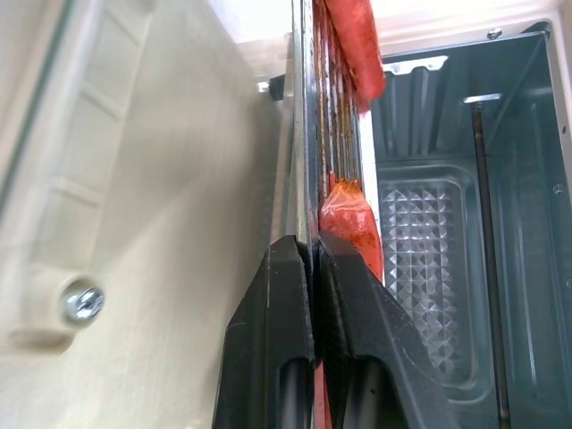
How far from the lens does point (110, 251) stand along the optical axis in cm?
14.0

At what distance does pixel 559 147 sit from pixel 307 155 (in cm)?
16.8

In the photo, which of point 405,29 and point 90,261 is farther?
point 405,29

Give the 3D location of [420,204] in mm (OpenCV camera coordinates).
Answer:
(129, -9, 325)

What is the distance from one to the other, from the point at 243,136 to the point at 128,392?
177 millimetres

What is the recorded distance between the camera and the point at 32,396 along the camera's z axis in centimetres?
10.9

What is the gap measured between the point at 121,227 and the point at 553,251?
237mm

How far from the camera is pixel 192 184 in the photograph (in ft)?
0.657

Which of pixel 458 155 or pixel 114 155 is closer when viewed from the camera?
pixel 114 155

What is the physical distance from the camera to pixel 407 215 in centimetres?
32.7

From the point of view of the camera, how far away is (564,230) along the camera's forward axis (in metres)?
0.189

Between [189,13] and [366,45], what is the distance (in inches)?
4.38

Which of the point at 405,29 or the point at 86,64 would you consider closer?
the point at 86,64

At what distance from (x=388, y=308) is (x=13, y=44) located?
12.9 centimetres

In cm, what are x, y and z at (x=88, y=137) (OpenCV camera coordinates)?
(-7.3, -2.9, 13.3)

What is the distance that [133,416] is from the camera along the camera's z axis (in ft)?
0.485

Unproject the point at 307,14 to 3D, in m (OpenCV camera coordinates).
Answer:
(0.008, -0.064, 0.112)

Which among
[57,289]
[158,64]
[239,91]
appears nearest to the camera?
[57,289]

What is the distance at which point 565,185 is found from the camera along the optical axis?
18.4 centimetres

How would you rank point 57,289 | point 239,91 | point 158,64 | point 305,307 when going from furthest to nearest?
point 239,91 > point 158,64 > point 57,289 > point 305,307

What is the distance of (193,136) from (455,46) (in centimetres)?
16.6

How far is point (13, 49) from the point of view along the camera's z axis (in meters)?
0.106

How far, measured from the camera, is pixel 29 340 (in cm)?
10.8
